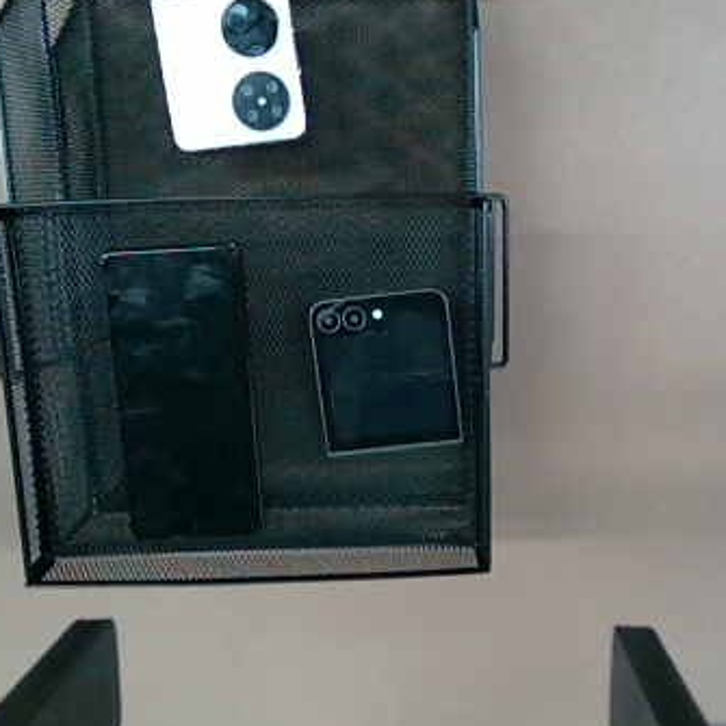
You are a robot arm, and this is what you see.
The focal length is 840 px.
Do you know how far the fingertips are from the long slim black phone at (178, 336)? Reply in plain English.
Answer: I'd put it at 29.8 centimetres.
